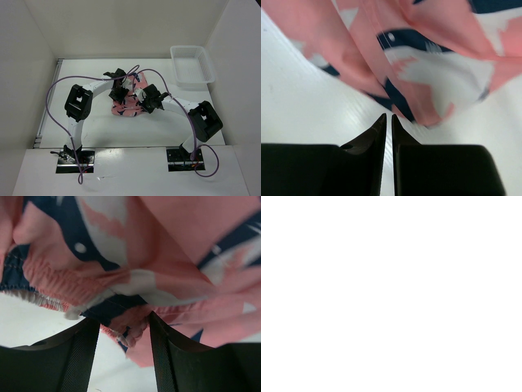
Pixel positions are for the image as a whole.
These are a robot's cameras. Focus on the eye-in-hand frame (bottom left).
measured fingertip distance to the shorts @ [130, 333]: 0.02 meters.
